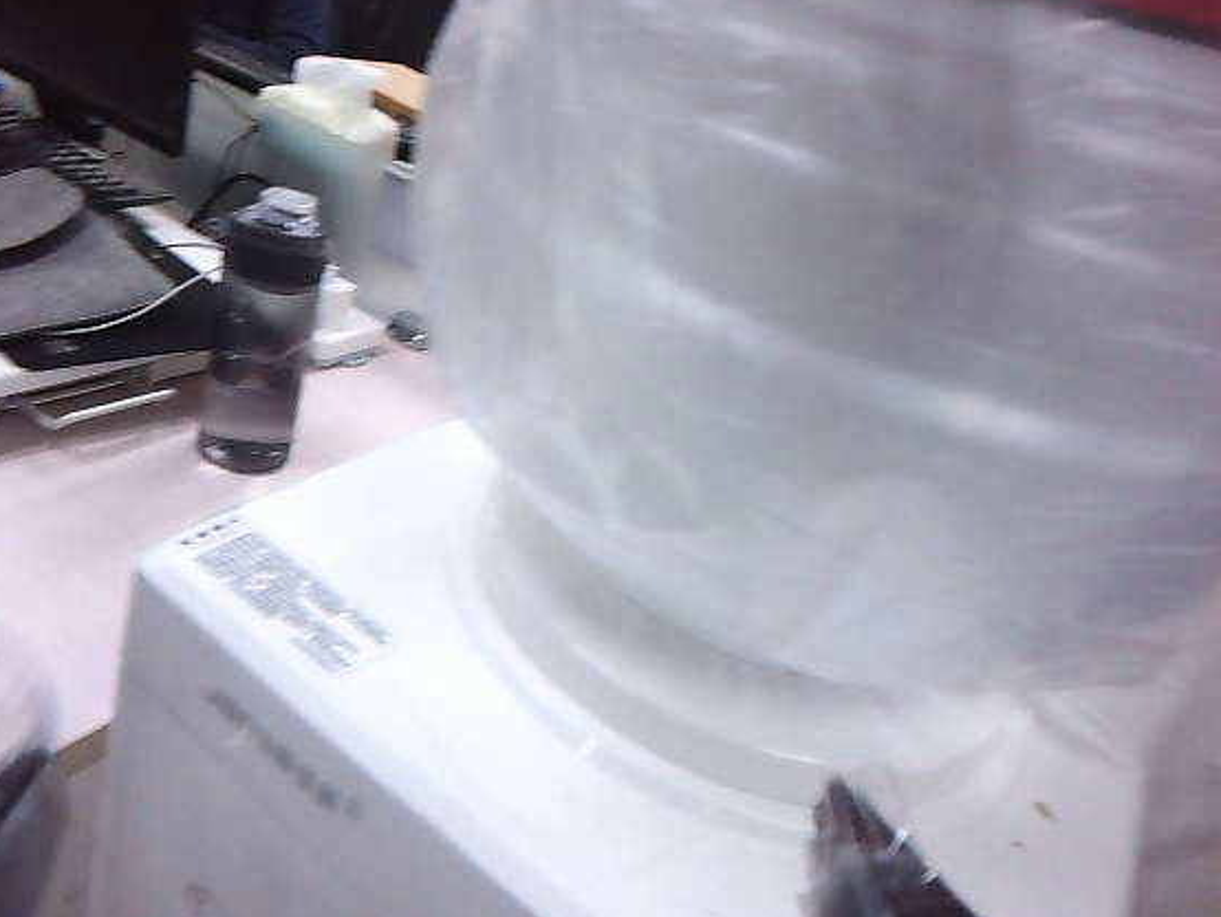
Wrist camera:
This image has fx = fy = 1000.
Q1. For a two-finger grasp, how wide is the dark bottle @ (274, 265)? Answer in cm.
A1. 6.6 cm

Q2. Camera-to-dark bottle @ (274, 265) range? Answer in cm.
A2. 69.6 cm

Q3. What length does the dark bottle @ (274, 265) have? Answer in cm.
A3. 21.2 cm

